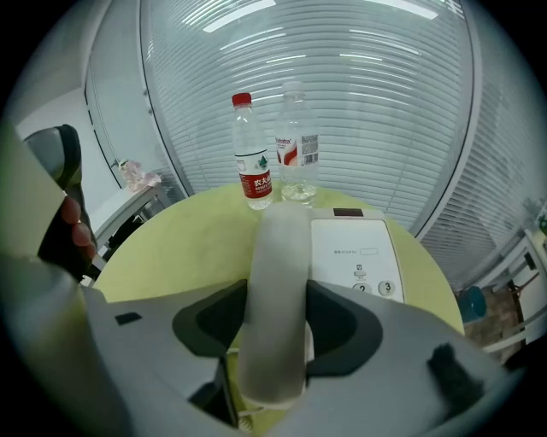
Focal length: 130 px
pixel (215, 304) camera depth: 6.0 cm
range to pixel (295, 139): 16.3 cm
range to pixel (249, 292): 9.7 cm
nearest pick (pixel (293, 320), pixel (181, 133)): pixel (293, 320)
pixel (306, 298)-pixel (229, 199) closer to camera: pixel (306, 298)
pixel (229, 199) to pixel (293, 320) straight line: 32.9 cm
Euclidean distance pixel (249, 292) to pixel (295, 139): 19.1 cm
